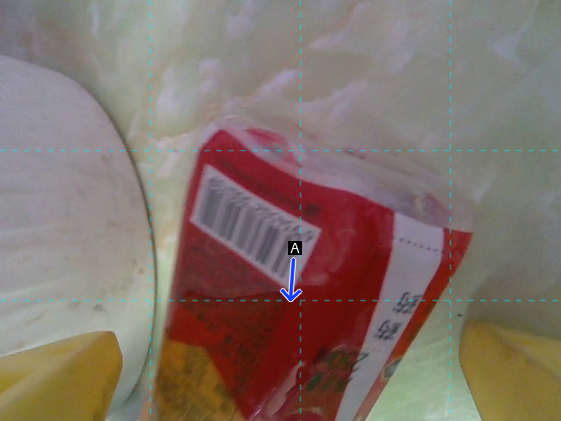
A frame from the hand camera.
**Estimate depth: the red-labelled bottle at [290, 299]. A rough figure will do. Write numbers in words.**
six centimetres

